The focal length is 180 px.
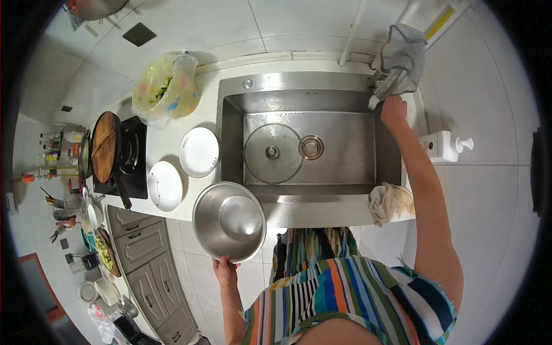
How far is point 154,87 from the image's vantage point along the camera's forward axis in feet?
1.611

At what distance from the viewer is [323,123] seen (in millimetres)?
818

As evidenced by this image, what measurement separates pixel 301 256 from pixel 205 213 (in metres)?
0.347

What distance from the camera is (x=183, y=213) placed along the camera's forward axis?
25.14 inches

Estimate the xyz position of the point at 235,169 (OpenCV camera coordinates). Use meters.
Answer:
(-0.177, -0.015, 0.771)

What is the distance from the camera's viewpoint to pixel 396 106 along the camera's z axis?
15.21 inches

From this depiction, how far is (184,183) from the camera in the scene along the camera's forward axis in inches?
24.72

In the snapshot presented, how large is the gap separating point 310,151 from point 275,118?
226mm

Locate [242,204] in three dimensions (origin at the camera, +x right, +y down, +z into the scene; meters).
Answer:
(-0.109, 0.105, 0.573)

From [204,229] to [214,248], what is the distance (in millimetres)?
76

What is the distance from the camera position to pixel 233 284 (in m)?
0.413

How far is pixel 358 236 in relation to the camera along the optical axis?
130.6cm

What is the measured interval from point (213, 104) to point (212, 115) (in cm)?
4.6

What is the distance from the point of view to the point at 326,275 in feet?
0.906

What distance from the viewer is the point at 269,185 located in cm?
80.1

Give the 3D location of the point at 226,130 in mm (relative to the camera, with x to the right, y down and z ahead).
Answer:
(-229, -196, 791)

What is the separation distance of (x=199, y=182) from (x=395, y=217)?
2.387 feet

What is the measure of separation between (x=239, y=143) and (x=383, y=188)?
62.1 cm
